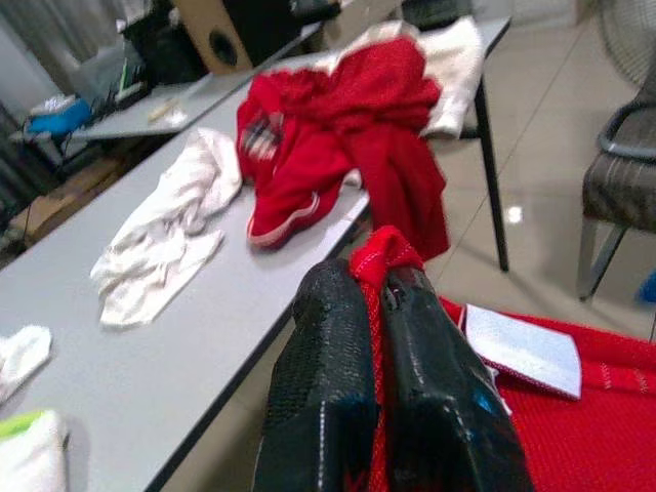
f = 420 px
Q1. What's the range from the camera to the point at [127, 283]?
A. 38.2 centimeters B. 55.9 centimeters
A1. B. 55.9 centimeters

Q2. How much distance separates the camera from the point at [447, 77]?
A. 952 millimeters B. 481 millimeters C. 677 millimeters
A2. C. 677 millimeters

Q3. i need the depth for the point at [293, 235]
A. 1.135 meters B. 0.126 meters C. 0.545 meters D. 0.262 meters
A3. C. 0.545 meters

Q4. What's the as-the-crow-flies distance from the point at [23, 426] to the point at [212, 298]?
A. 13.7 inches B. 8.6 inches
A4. B. 8.6 inches

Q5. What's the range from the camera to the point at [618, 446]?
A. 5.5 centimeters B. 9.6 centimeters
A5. B. 9.6 centimeters

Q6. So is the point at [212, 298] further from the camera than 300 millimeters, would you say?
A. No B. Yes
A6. B. Yes

